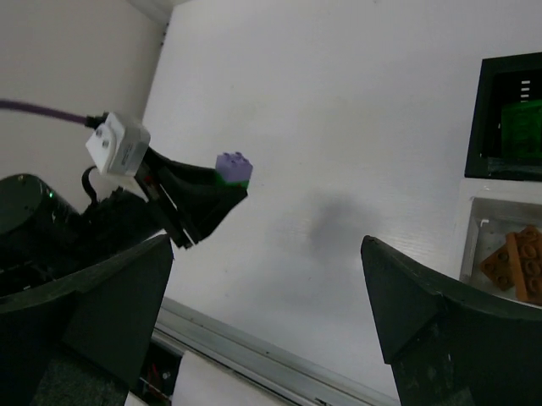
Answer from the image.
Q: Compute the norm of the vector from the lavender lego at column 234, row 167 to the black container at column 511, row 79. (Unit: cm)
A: 28.0 centimetres
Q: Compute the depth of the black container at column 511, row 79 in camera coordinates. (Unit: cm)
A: 28.0 centimetres
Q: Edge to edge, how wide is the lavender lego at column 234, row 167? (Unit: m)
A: 0.045 metres
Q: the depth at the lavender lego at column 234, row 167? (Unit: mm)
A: 389 millimetres
